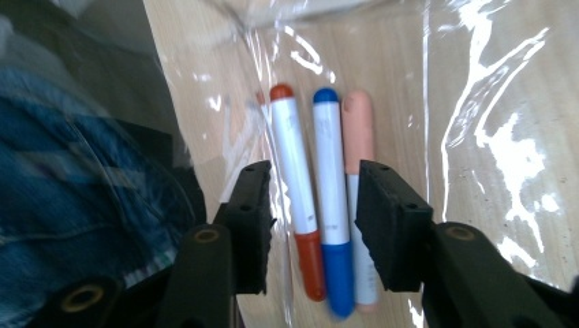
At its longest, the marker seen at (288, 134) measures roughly five inches.
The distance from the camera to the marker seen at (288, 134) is seven inches.
